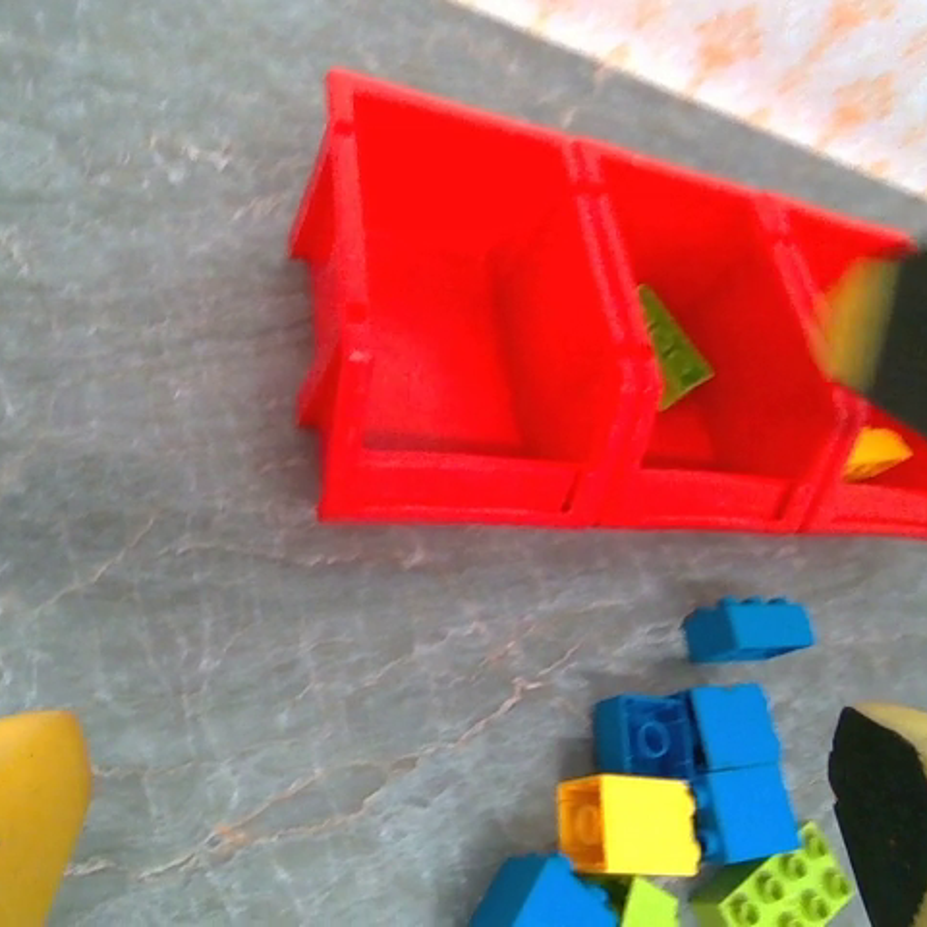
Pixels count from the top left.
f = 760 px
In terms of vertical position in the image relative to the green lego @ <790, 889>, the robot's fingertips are further up.
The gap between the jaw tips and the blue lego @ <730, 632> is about 27.0 centimetres.
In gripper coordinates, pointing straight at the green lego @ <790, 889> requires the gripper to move down.
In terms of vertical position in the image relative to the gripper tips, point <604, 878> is further down.
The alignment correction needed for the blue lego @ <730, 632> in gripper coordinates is 12.1 centimetres to the right and 13.8 centimetres down.
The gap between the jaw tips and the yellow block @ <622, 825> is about 20.7 centimetres.
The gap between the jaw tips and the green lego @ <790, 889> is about 27.6 centimetres.
